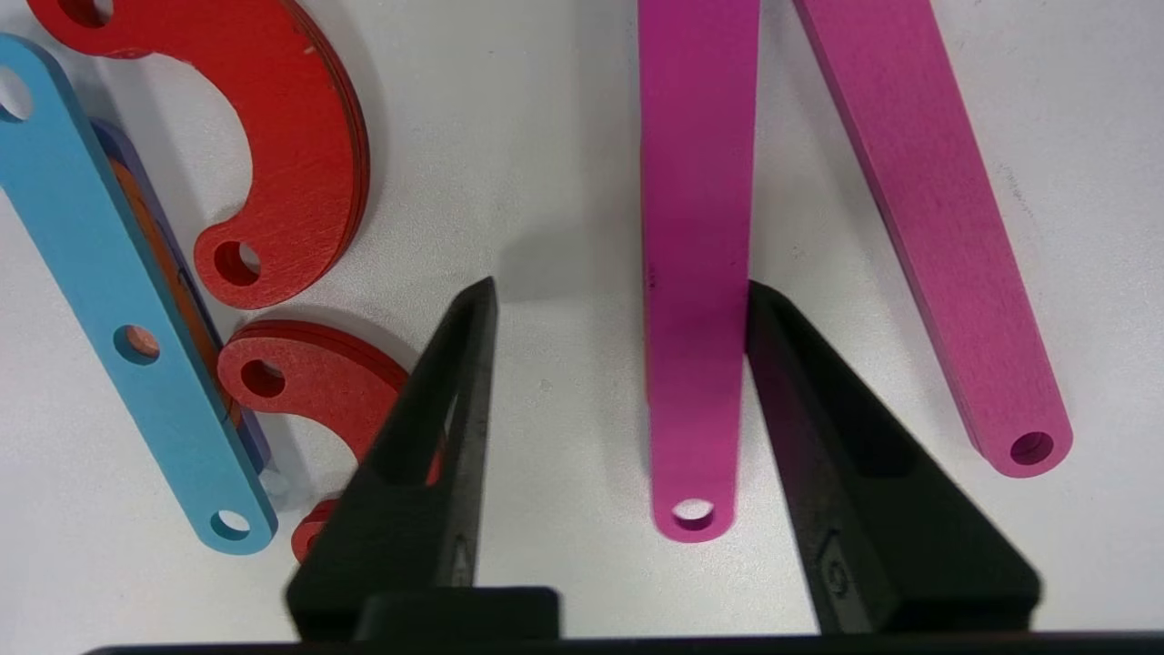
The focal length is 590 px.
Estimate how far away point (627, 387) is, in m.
0.138
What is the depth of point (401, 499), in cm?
7.2
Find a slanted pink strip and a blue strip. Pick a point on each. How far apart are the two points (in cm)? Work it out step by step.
Slanted pink strip: at (696, 272), depth ≈ 10.8 cm
Blue strip: at (118, 301), depth ≈ 12.1 cm
Gap across the image ≈ 11.7 cm
Depth gap = 12.1 - 10.8 = 1.3 cm
Straight-line distance = √(gap across the image² + depth gap²) = √(11.7² + 1.3²) = 11.8 cm
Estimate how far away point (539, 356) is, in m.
0.135
